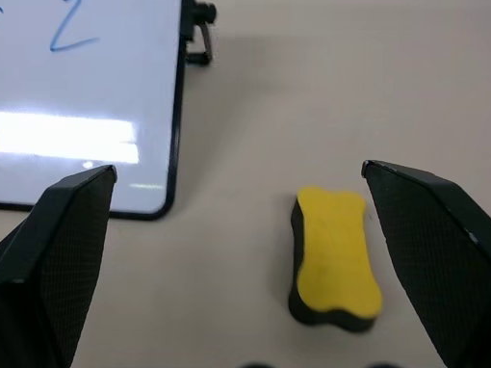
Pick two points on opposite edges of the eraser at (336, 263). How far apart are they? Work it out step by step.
Actual span ≈ 6.7 cm
Edge pixels: (334, 325), (339, 192)
Span in the image = sqrt((339 - 334)^2 + (325 - 192)^2) = 133 px
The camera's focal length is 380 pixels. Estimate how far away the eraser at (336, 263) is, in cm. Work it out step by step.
Depth = focal length * actual span / span in the image = 380 * 6.7 / 133 = 19.1 cm
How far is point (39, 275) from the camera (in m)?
0.061
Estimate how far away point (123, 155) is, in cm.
21.4
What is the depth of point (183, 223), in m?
0.213
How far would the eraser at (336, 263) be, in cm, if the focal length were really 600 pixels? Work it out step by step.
Depth = focal length * actual span / span in the image = 600 * 6.7 / 133 = 30.2 cm
